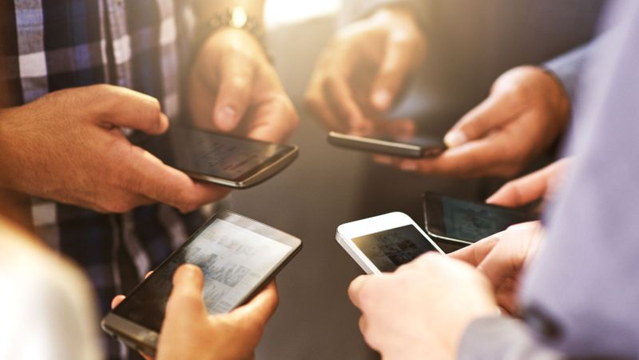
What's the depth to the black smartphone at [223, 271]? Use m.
0.455 m

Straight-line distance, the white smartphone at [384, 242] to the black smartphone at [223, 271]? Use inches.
4.1 in

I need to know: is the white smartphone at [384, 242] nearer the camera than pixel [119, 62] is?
yes

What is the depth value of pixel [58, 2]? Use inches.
20.0 in

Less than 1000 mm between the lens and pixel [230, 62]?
yes

